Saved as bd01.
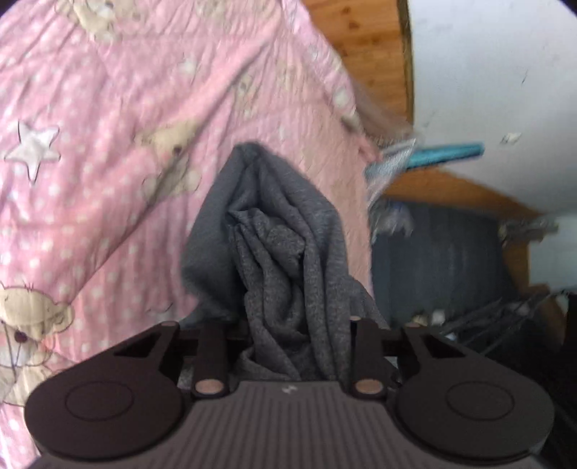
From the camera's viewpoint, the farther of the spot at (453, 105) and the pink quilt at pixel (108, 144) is the spot at (453, 105).
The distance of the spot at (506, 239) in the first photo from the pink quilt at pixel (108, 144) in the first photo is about 3.49 m.
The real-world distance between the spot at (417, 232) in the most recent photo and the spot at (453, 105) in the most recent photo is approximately 1.40 m.
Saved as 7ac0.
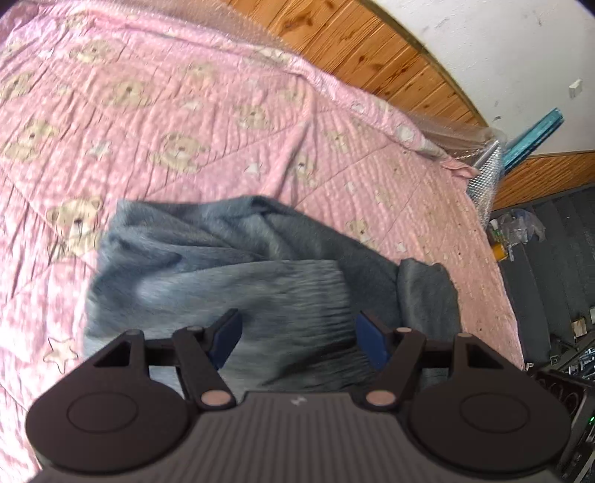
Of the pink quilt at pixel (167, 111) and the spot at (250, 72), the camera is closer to the pink quilt at pixel (167, 111).
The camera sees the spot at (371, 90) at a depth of 0.59 m.
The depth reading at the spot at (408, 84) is 0.57 m.
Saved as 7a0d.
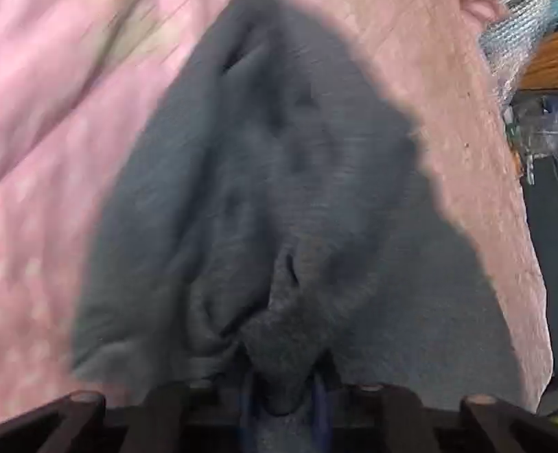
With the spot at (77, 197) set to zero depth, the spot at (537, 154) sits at 1.48 m.
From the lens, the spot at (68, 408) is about 0.09 m away.
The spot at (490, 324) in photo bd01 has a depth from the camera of 1.99 m.
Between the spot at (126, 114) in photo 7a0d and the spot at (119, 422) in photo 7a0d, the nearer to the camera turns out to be the spot at (119, 422) in photo 7a0d.
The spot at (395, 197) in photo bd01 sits 1.81 m from the camera.
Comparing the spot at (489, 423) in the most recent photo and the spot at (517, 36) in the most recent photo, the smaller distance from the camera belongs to the spot at (489, 423) in the most recent photo.
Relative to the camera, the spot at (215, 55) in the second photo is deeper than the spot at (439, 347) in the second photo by 0.27 m.
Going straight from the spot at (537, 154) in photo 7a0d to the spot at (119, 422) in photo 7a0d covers 1.85 m.
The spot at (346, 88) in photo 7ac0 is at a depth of 0.53 m.
